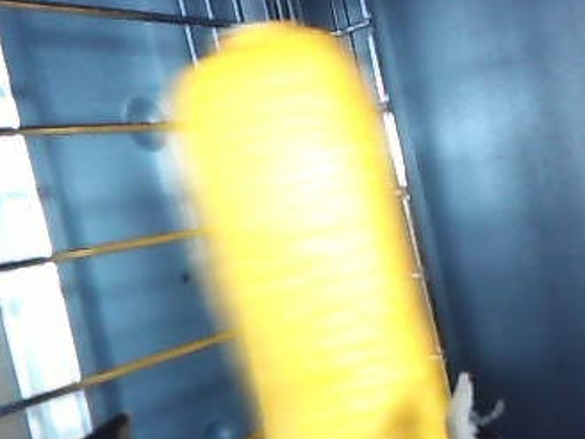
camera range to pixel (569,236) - 293 millimeters
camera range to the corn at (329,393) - 153 millimeters
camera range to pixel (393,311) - 161 millimeters
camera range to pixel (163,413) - 245 millimeters
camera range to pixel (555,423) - 303 millimeters
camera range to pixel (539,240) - 299 millimeters
